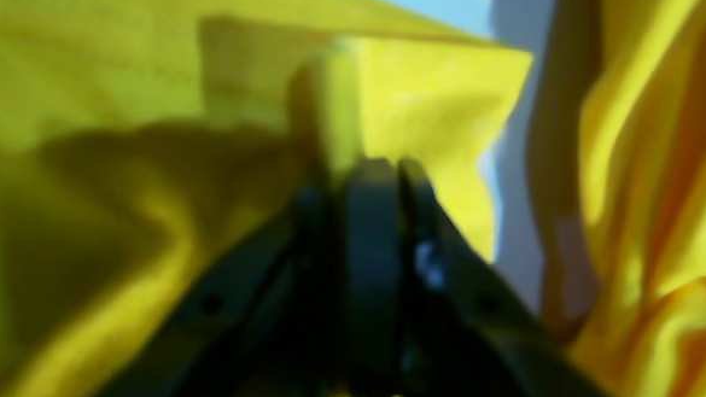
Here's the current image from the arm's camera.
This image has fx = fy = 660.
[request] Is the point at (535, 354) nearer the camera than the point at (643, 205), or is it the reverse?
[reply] The point at (535, 354).
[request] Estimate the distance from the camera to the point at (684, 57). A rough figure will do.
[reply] 6 in.
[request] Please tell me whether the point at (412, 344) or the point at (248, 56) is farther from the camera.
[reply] The point at (248, 56).
